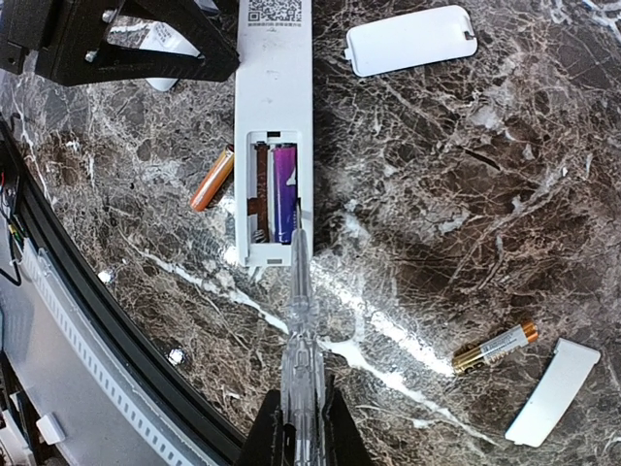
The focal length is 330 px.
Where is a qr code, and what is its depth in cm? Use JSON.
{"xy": [278, 14], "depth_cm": 13.3}
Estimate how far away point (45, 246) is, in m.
0.309
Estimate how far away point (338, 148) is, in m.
0.156
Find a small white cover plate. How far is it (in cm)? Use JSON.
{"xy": [437, 34], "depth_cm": 12.4}
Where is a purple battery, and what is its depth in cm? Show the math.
Pixel: (285, 182)
Edge pixels: (285, 148), (285, 243)
Span in pixels = 243 - 148 = 95 px
Real span ≈ 4.2 cm
Depth = focal length * real span / span in pixels = 330 * 4.2 / 95 = 14.6 cm
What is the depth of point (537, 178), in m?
0.118
